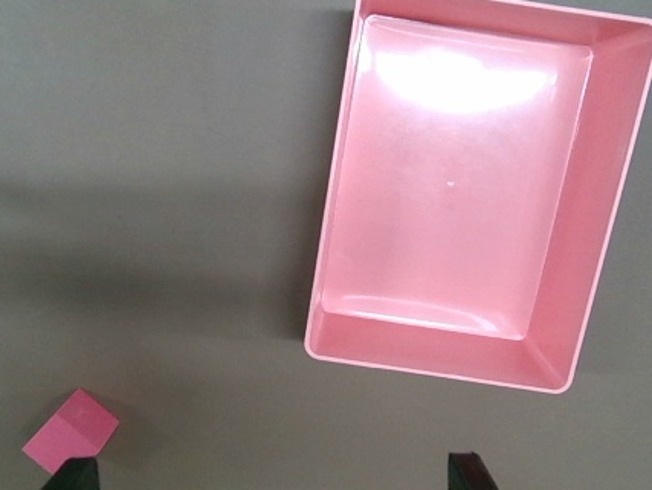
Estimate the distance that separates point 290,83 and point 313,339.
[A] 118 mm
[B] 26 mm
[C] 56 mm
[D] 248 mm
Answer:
[D] 248 mm
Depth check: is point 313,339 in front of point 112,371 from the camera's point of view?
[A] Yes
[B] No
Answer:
[A] Yes
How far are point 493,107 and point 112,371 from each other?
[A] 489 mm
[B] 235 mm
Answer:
[A] 489 mm
